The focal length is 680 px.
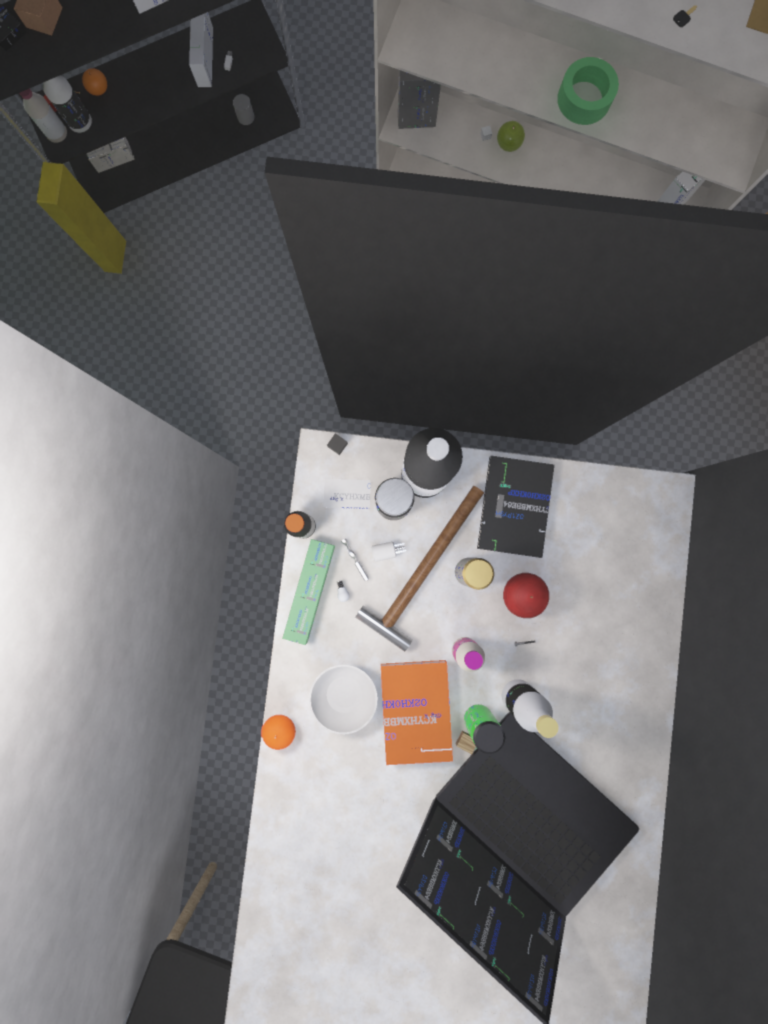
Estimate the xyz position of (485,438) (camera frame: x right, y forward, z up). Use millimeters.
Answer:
(330, 2217, 239)

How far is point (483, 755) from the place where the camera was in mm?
1229

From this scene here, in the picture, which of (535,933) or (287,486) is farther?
(287,486)

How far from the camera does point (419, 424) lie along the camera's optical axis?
2184mm

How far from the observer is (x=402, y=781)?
123.7cm

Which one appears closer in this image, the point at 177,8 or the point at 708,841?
the point at 708,841

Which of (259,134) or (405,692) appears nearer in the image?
(405,692)

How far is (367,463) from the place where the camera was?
1274 millimetres

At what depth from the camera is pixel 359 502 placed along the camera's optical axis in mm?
1269

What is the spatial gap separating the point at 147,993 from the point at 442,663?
121.5cm

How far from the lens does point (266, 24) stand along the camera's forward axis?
1.998 m

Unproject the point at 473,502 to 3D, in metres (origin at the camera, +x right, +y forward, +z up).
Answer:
(0.163, 1.245, 0.017)

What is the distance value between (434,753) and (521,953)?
33.3 cm

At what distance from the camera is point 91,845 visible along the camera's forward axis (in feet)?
4.362

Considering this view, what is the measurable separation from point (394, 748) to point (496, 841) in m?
0.248

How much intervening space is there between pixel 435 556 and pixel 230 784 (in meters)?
1.326

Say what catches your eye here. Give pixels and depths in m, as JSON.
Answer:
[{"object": "plug", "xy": [385, 551], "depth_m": 1.236}, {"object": "cube", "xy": [337, 444], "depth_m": 1.249}]

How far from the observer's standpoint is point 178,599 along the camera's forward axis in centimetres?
171.4
